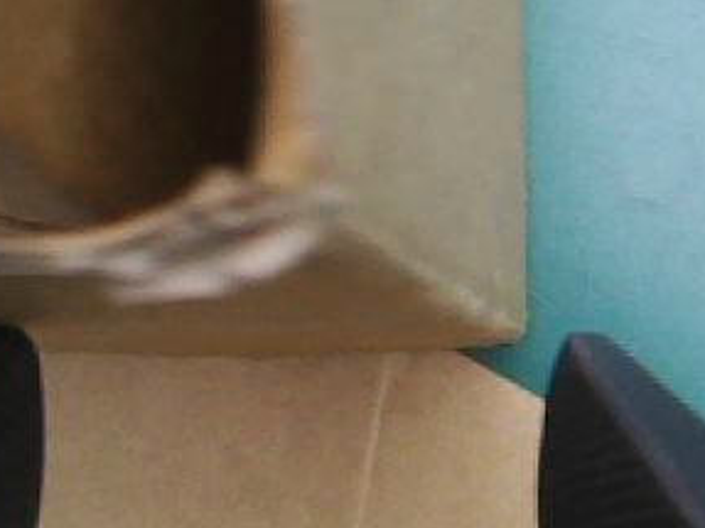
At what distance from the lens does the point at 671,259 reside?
23.2 cm

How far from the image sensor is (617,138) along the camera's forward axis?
0.23 meters

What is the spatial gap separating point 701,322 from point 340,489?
0.243 ft

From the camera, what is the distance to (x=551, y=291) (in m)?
0.23

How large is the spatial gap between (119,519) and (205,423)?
26 mm

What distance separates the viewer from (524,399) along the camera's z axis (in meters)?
0.23

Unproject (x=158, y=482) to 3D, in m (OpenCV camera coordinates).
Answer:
(-0.039, 0.043, 0.247)

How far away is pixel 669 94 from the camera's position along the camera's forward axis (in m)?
0.23

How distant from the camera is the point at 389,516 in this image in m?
0.24

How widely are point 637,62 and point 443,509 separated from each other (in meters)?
0.09

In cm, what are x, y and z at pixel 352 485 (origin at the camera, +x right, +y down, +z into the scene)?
(0.0, 4.2, 24.0)

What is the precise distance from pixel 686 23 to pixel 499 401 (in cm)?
8.0

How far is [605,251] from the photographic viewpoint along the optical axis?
234 millimetres

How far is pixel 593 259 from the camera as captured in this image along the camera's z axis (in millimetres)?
234

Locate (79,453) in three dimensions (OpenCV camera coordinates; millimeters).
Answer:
(-55, 38, 251)

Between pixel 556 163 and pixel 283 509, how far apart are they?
8.5 centimetres

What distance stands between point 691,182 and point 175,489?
0.380 ft

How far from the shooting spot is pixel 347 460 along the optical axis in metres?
0.24
